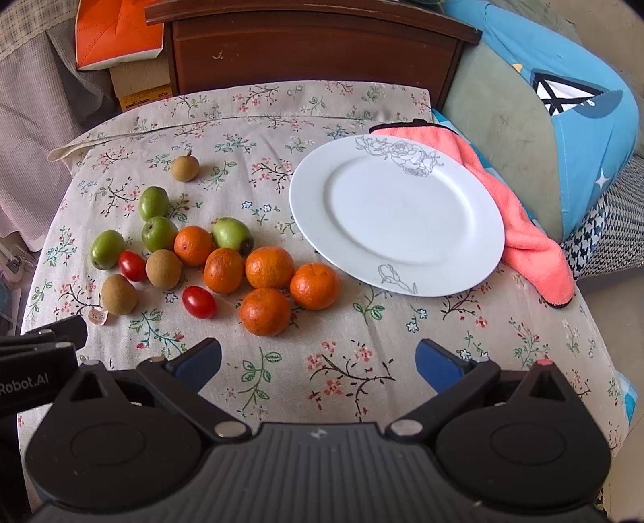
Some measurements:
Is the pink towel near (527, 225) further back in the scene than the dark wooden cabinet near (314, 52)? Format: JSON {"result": false}
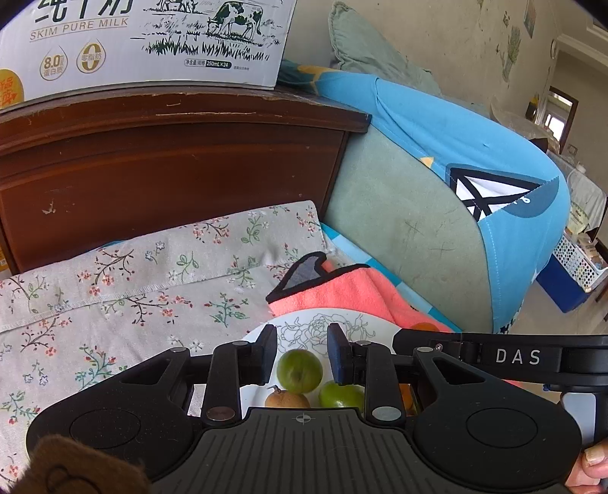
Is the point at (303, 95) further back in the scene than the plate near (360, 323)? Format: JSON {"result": true}
